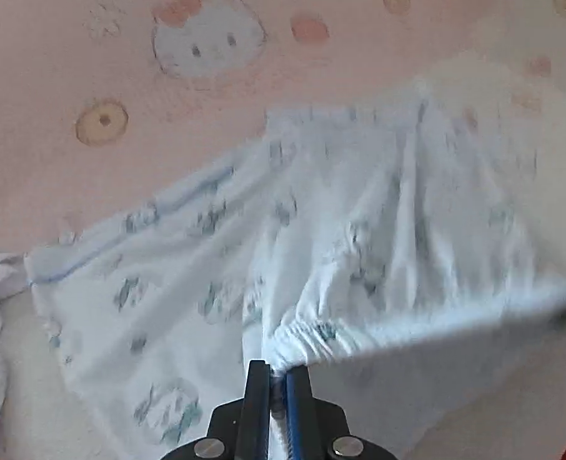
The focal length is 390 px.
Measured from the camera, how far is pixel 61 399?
0.217 metres

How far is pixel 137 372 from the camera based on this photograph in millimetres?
228

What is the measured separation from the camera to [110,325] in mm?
252

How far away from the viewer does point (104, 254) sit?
0.300 m

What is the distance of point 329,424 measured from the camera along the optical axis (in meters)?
0.087

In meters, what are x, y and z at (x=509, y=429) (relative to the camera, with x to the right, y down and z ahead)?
(0.144, 0.120, 0.186)

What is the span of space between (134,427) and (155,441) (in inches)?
0.72

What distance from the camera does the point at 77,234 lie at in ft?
1.088

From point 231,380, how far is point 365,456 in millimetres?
159

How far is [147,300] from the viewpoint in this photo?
0.262 metres

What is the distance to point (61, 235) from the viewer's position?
1.094 feet

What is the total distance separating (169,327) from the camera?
0.817 feet

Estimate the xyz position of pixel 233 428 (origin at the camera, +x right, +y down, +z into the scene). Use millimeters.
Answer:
(-12, 49, 86)

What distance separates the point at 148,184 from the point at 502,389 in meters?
0.360

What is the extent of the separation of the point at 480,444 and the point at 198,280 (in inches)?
8.75

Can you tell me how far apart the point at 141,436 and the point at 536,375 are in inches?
10.37

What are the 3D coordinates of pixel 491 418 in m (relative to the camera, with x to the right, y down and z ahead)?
(0.132, 0.114, 0.193)
